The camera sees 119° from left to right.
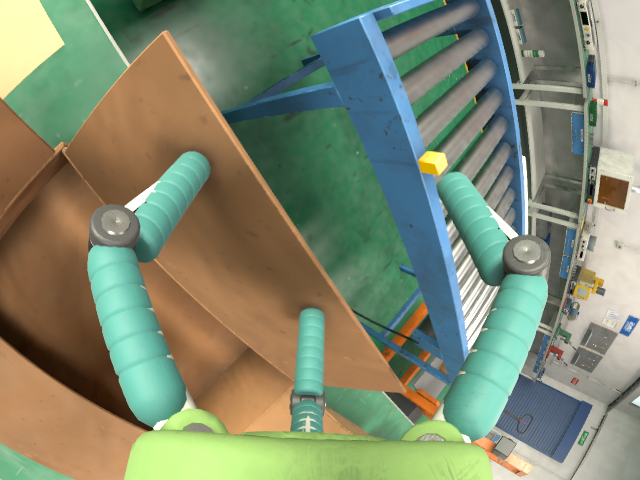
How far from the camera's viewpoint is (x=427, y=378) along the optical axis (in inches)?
72.99

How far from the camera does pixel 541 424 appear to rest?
5177 millimetres

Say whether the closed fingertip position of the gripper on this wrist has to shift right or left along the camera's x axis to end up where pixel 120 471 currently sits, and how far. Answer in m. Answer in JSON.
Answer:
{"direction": "left", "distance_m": 0.187}

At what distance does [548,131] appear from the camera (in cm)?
268.3

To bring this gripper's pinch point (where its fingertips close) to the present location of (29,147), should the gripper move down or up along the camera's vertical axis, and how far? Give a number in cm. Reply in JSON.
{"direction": "up", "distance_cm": 4.6}

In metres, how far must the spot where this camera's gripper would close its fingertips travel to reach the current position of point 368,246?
1.527

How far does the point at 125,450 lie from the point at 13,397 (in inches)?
4.24

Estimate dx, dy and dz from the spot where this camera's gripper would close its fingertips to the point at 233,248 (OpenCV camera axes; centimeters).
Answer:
(-4.2, 0.8, 1.6)

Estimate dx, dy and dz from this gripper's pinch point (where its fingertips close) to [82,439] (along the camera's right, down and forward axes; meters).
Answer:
(-0.194, 0.166, 0.029)

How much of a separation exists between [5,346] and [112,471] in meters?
0.163

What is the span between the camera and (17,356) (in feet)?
0.393

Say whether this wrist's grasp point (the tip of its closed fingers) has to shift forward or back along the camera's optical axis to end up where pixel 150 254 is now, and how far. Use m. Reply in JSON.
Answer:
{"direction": "back", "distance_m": 0.056}

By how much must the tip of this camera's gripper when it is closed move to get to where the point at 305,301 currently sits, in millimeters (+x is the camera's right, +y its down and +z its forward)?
(-8, 37, 33)

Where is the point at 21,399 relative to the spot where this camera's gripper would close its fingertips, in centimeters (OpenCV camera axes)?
(-21.6, 11.9, -0.6)

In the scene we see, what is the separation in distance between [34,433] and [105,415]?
77 mm

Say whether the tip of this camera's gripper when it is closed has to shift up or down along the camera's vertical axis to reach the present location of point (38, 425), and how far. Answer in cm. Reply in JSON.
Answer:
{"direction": "down", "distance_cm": 14.8}

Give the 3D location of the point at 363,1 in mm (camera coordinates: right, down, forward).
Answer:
(213, -1170, 1178)

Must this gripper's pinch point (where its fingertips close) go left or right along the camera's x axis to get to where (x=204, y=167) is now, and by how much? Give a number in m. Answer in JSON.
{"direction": "left", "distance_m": 0.042}

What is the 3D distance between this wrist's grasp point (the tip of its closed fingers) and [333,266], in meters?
1.396

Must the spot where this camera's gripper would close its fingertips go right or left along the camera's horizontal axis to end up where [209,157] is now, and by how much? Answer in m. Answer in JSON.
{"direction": "left", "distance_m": 0.041}
